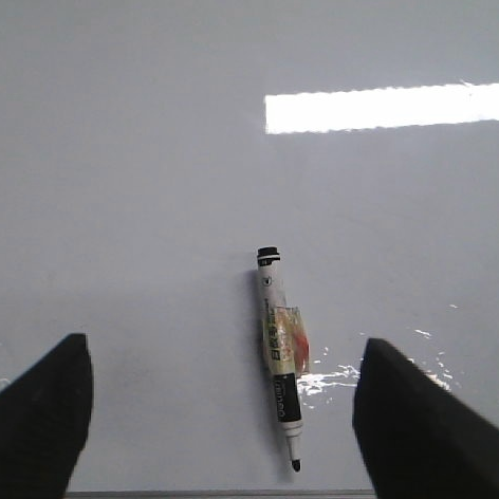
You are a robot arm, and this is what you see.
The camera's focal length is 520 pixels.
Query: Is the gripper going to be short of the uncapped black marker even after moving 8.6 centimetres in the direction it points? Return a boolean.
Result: True
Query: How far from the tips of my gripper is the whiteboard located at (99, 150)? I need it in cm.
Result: 30
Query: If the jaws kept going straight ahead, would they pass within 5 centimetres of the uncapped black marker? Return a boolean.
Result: False
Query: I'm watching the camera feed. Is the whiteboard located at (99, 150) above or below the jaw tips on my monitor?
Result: Above
